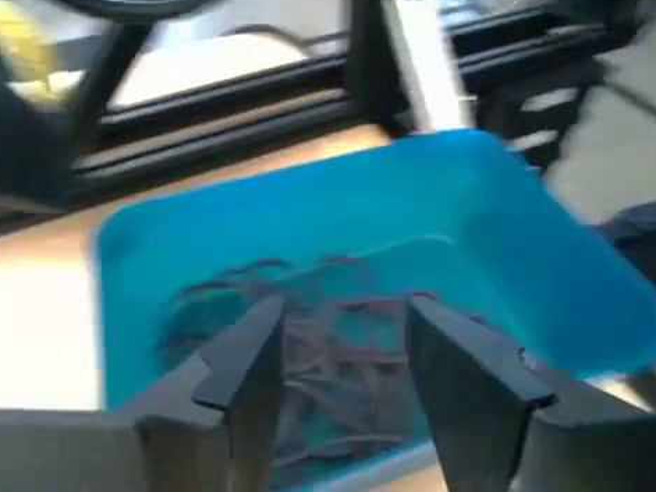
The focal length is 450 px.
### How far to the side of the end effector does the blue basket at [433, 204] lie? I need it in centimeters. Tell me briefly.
Around 5.7 cm to the right.

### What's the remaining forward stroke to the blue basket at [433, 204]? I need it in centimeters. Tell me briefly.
About 13.7 cm, forward only.

